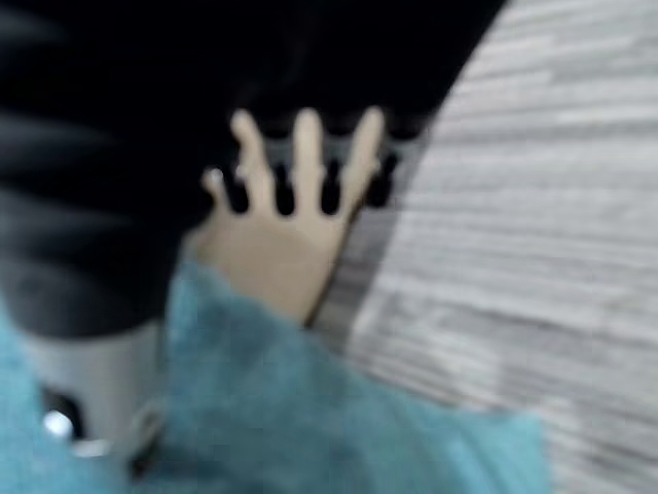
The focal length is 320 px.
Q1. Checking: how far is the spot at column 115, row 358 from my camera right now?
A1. Around 7.8 cm.

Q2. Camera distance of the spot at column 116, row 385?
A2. Around 8.2 cm.

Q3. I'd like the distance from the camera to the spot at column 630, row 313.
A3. Around 21.1 cm.

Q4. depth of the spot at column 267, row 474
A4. Around 15.3 cm.

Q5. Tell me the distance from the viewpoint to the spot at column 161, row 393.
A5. Around 12.0 cm.

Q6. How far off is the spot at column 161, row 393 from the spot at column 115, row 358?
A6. Around 5.0 cm.

